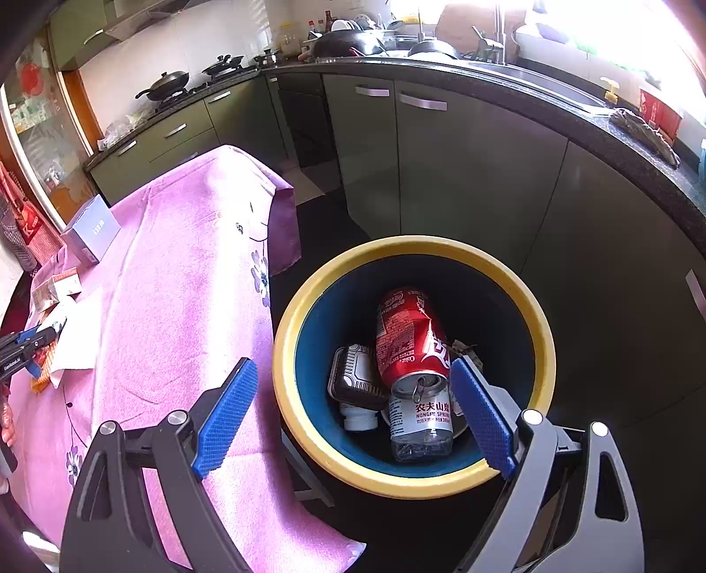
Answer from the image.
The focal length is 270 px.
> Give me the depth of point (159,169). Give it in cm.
Point (159,169) sits about 127.4 cm away.
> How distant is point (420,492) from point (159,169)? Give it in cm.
190.9 cm or so.
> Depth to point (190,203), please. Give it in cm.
29.3 cm, roughly.
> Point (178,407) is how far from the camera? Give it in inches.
Depth: 5.6 in.
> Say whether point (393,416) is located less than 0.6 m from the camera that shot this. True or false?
True.
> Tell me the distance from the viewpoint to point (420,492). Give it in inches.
5.3 in, roughly.
